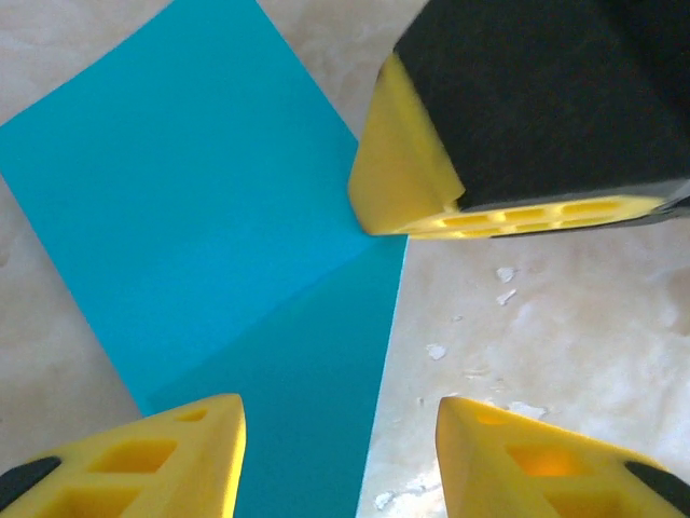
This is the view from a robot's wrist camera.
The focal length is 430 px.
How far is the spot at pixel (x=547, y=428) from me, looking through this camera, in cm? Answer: The distance from the camera to the spot at pixel (x=547, y=428) is 7.5 cm.
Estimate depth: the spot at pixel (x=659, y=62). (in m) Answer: The z-distance from the camera to the spot at pixel (x=659, y=62) is 0.063 m.
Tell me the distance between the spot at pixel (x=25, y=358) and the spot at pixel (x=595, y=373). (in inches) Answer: The straight-line distance between the spot at pixel (x=25, y=358) and the spot at pixel (x=595, y=373) is 8.4 in.
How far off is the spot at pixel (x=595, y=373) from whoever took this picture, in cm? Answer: The z-distance from the camera to the spot at pixel (x=595, y=373) is 17.7 cm.
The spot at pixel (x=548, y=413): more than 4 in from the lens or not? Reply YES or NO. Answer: YES
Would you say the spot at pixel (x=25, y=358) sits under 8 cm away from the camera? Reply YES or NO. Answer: NO
